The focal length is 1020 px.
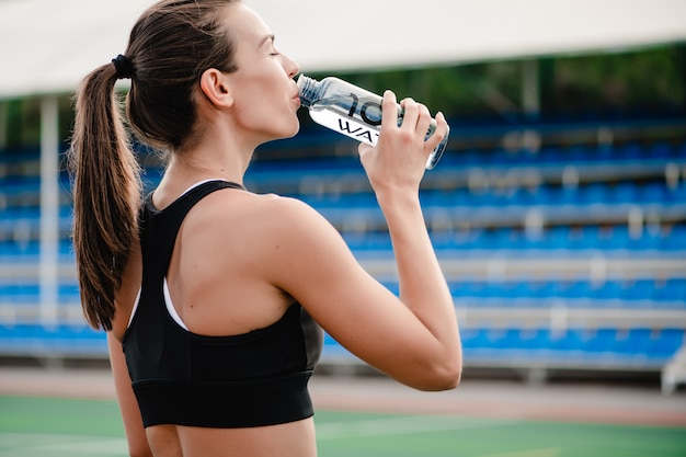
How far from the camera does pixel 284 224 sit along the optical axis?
1530 mm

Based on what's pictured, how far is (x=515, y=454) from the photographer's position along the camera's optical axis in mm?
6930

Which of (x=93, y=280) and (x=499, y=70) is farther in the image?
(x=499, y=70)

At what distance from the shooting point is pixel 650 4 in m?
10.5

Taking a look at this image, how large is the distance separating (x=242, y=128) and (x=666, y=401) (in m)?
8.54

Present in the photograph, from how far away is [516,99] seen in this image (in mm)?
23000

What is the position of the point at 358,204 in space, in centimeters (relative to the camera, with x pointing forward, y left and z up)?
(1323, -21, 31)

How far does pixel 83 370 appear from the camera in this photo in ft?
42.1

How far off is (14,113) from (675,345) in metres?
16.5

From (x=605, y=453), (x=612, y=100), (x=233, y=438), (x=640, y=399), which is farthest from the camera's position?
(x=612, y=100)

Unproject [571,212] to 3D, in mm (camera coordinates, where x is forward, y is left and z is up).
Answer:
(11781, -2645, 190)

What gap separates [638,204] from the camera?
11.5 metres

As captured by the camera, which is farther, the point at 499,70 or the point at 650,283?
the point at 499,70

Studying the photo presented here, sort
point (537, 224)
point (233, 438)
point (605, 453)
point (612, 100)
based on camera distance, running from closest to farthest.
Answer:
point (233, 438) → point (605, 453) → point (537, 224) → point (612, 100)

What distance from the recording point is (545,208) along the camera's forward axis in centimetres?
1190

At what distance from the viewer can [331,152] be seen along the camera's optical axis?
15594mm

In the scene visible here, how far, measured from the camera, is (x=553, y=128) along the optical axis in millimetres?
13227

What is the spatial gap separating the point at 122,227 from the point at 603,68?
74.1 feet

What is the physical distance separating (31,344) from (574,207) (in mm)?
6910

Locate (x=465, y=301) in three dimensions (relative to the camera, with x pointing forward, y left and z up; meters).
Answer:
(11.63, -1.40, -0.84)

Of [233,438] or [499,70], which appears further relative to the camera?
[499,70]

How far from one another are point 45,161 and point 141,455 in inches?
470

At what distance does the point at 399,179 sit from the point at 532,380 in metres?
9.77
